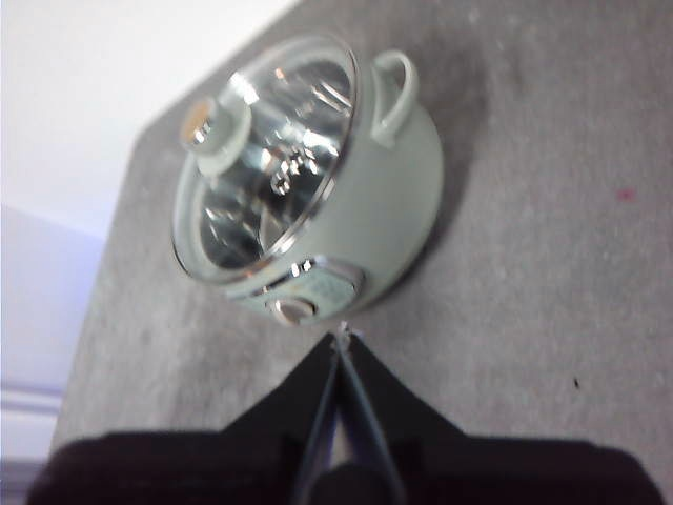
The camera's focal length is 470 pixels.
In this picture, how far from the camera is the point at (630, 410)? 0.283m
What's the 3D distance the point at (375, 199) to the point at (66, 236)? 1.020m
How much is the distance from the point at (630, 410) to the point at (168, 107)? 0.993m
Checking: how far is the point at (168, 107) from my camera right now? 1.011m
